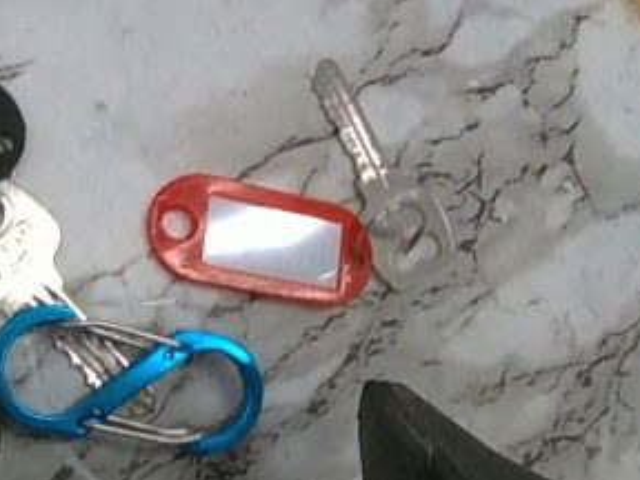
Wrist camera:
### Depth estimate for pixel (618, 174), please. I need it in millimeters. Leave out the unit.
234

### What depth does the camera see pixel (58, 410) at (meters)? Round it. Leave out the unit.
0.15

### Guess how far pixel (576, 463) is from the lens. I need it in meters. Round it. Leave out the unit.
0.21

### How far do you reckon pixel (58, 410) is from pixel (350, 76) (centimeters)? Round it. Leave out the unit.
10

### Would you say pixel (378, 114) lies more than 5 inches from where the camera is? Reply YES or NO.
YES.

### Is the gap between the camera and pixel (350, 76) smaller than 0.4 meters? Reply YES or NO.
YES.

